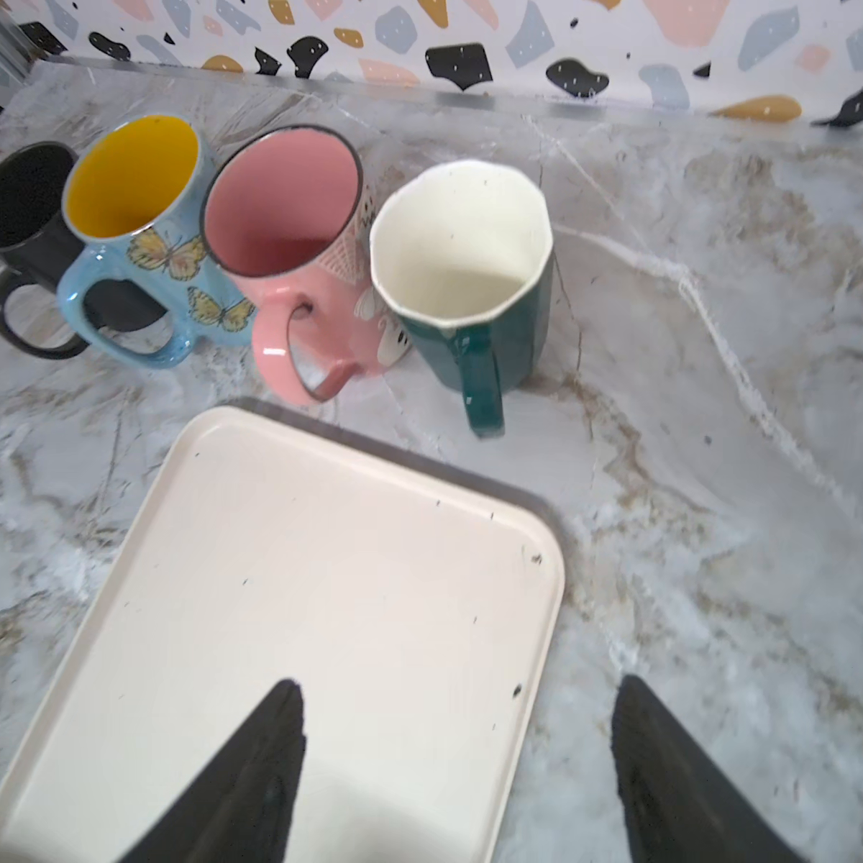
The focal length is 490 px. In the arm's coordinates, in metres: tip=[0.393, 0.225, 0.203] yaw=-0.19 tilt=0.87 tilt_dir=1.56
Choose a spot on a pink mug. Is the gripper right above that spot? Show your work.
Pink mug: at (290, 205)
Where the gripper would land: (523, 660)
Gap right in the image: about -0.114 m
Gap up in the image: about 0.230 m
Image right, in the arm's axes = (cos(yaw), sin(yaw)) = (cos(-0.19), sin(-0.19)) = (0.982, -0.189)
Image up, in the arm's axes = (-sin(yaw), cos(yaw)) = (0.189, 0.982)
Move = gap right * image right + gap up * image up = -0.114 * (0.982, -0.189) + 0.230 * (0.189, 0.982) = (-0.068, 0.247) m
New position = tip + move = (0.393, 0.225) + (-0.068, 0.247) = (0.325, 0.472) m
Length of the move = sqrt((-0.068)^2 + 0.247^2) = 0.256 m
Lined up (within 0.02 m)? 0.256 >= 0.02, so no
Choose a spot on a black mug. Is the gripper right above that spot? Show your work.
Black mug: at (16, 223)
Where the gripper would land: (523, 660)
Gap right in the image: about -0.329 m
Gap up in the image: about 0.265 m
Image right, in the arm's axes = (cos(yaw), sin(yaw)) = (cos(-0.19), sin(-0.19)) = (0.982, -0.189)
Image up, in the arm's axes = (-sin(yaw), cos(yaw)) = (0.189, 0.982)
Move = gap right * image right + gap up * image up = -0.329 * (0.982, -0.189) + 0.265 * (0.189, 0.982) = (-0.273, 0.322) m
New position = tip + move = (0.393, 0.225) + (-0.273, 0.322) = (0.120, 0.547) m
Length of the move = sqrt((-0.273)^2 + 0.322^2) = 0.422 m
Lined up (within 0.02 m)? 0.422 >= 0.02, so no
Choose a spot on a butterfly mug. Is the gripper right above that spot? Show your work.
Butterfly mug: at (141, 177)
Where the gripper would land: (523, 660)
Gap right in the image: about -0.214 m
Gap up in the image: about 0.261 m
Image right, in the arm's axes = (cos(yaw), sin(yaw)) = (cos(-0.19), sin(-0.19)) = (0.982, -0.189)
Image up, in the arm's axes = (-sin(yaw), cos(yaw)) = (0.189, 0.982)
Move = gap right * image right + gap up * image up = -0.214 * (0.982, -0.189) + 0.261 * (0.189, 0.982) = (-0.161, 0.297) m
New position = tip + move = (0.393, 0.225) + (-0.161, 0.297) = (0.232, 0.522) m
Length of the move = sqrt((-0.161)^2 + 0.297^2) = 0.338 m
Lined up (within 0.02 m)? 0.338 >= 0.02, so no
